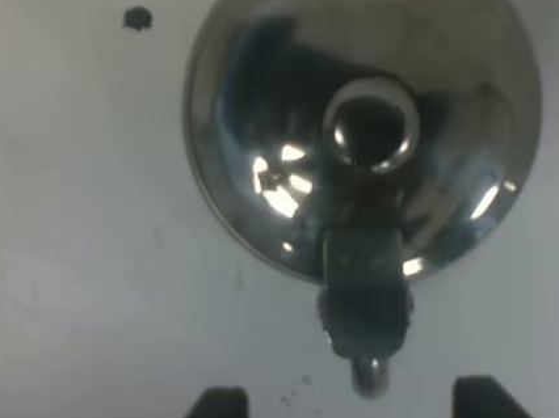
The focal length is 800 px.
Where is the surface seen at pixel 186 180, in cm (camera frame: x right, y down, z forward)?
(-3.1, -1.0, 26.6)

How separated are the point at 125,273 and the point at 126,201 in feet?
0.081

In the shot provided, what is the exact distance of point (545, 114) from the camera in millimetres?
255

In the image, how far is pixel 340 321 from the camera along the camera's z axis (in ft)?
0.530

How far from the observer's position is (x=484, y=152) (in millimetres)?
166

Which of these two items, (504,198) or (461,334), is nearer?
(504,198)

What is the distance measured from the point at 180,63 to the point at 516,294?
0.135 m

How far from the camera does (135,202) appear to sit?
0.269 meters

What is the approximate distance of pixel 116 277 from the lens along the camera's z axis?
0.273 meters

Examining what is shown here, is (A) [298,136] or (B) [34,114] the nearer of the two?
(A) [298,136]

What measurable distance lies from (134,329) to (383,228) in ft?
0.447

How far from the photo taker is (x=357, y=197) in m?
0.165

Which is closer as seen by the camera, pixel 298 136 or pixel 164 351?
pixel 298 136

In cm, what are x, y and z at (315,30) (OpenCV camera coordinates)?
(0.7, -3.6, 16.0)

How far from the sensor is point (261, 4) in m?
0.163

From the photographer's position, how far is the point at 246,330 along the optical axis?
0.274 metres

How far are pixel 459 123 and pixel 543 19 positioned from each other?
107 millimetres

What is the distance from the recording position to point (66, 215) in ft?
0.888

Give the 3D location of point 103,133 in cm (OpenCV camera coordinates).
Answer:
(-5.8, -2.5, 26.5)

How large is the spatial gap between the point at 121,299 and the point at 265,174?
125mm

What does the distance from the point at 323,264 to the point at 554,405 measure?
14.6cm
